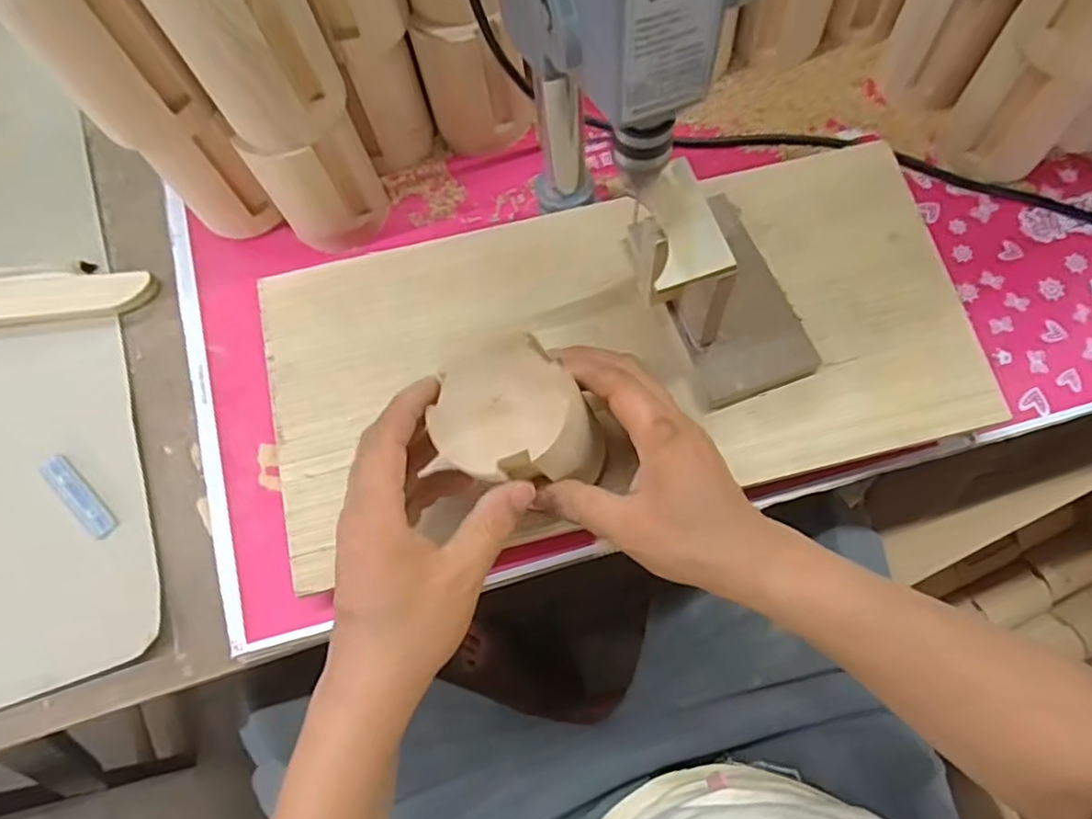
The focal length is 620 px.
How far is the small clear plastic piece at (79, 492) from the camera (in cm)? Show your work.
Endpoints: (48, 459), (110, 535)
Actual size ~ 7.3 cm
Apparent size = sqrt((110 - 48)**2 + (535 - 459)**2) = 98 px
Depth = focal length * actual size / apparent size = 620 * 7.3 / 98 = 46.2 cm
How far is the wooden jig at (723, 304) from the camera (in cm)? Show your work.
Endpoints: (663, 169), (773, 389)
Actual size ~ 16.0 cm
Apparent size = sqrt((773 - 663)**2 + (389 - 169)**2) = 246 px
Depth = focal length * actual size / apparent size = 620 * 16.0 / 246 = 40.3 cm
